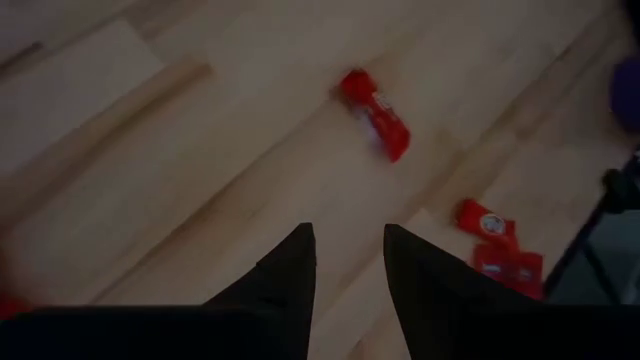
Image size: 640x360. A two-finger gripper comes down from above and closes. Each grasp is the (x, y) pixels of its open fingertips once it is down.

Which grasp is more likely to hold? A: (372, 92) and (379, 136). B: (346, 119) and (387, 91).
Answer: B

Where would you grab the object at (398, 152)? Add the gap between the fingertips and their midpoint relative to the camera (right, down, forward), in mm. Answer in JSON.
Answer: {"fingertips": [[358, 126], [391, 101]], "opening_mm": 43, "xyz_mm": [48, -63, 292]}

